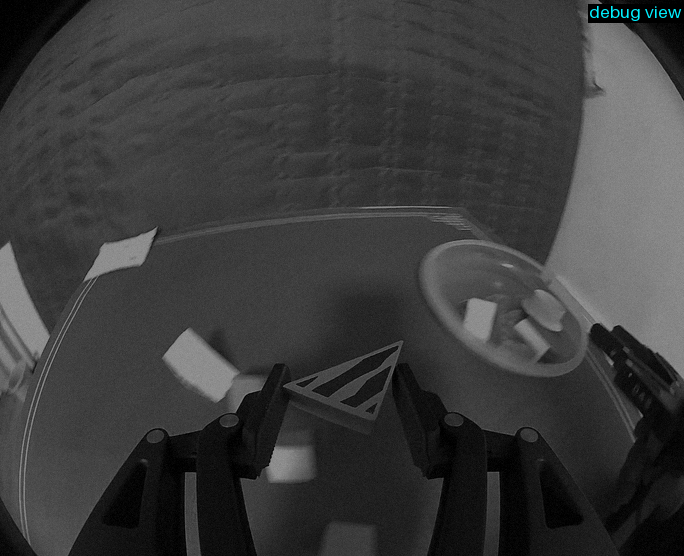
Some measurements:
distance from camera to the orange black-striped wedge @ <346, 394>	0.100 m.
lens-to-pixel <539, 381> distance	0.205 m.
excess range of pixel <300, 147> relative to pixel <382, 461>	0.238 m.
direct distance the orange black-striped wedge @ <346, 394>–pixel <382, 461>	0.102 m.
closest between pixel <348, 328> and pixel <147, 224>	Pixel <348, 328>.
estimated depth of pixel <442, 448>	0.066 m.
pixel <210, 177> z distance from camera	0.384 m.
